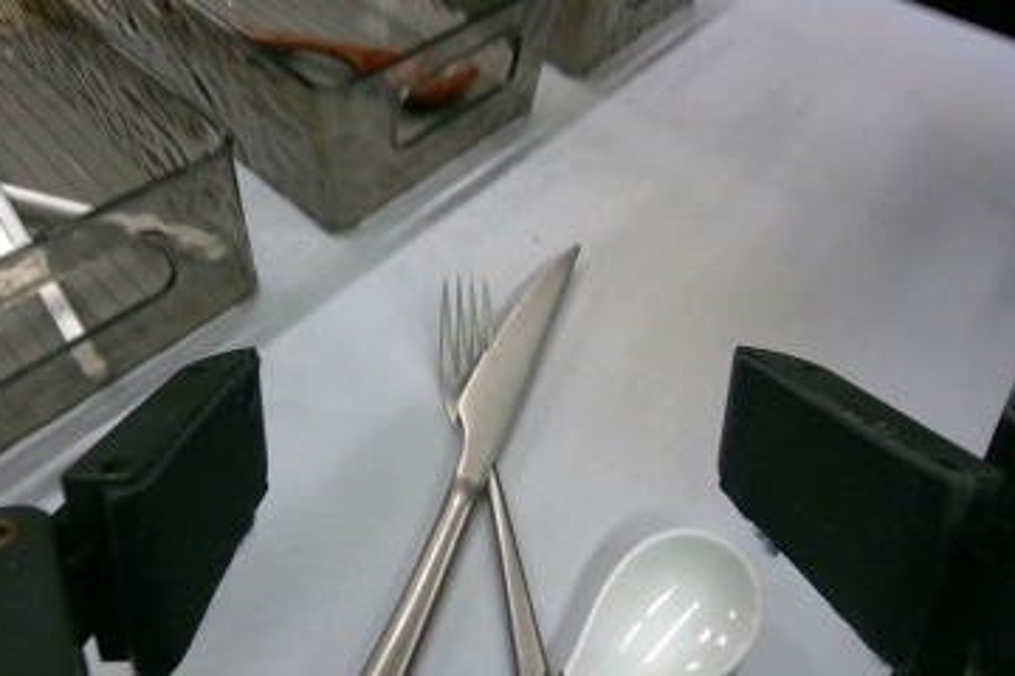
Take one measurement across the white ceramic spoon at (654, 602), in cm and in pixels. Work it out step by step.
Physical size ~ 5.1 cm
Edges: (593, 602), (759, 602)
Size in pixels = 759 - 593 = 166 px
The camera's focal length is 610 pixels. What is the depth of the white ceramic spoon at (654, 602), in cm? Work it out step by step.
Depth = focal length * physical size / size in pixels = 610 * 5.1 / 166 = 18.7 cm
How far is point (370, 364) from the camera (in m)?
0.245
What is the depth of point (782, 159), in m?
0.344
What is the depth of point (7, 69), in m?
0.323
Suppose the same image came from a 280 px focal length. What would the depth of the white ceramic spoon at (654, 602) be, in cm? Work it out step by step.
Depth = focal length * physical size / size in pixels = 280 * 5.1 / 166 = 8.6 cm
